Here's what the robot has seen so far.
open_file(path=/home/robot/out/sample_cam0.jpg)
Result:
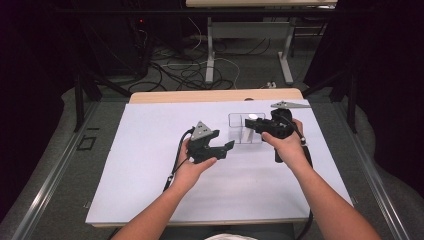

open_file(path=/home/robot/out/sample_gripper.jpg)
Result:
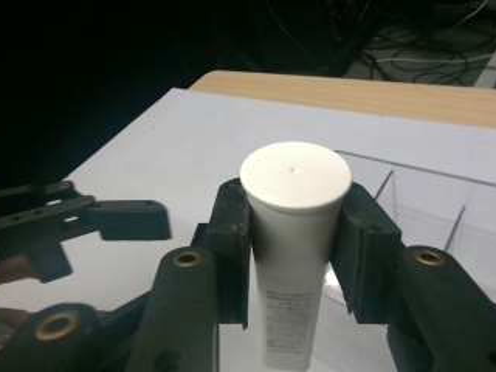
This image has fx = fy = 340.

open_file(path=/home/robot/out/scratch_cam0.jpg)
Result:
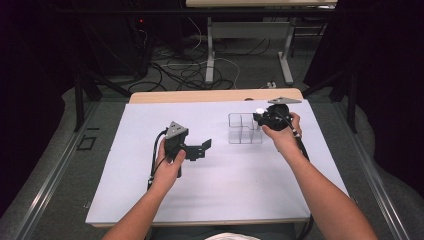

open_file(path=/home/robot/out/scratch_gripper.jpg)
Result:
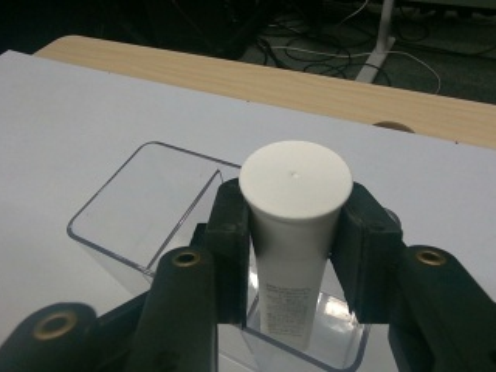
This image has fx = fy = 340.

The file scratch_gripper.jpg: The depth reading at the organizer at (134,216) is 179 millimetres.
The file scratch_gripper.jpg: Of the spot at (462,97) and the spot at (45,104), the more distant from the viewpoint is the spot at (462,97).
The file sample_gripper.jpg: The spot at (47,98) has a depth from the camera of 1042 millimetres.
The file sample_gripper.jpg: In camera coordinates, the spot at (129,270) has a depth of 354 millimetres.
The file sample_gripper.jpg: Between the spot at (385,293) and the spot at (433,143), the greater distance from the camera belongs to the spot at (433,143).
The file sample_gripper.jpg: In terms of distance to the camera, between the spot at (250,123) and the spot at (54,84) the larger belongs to the spot at (54,84).
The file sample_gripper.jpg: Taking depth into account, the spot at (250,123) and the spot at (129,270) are 245 millimetres apart.
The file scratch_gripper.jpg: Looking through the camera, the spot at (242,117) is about 342 millimetres away.
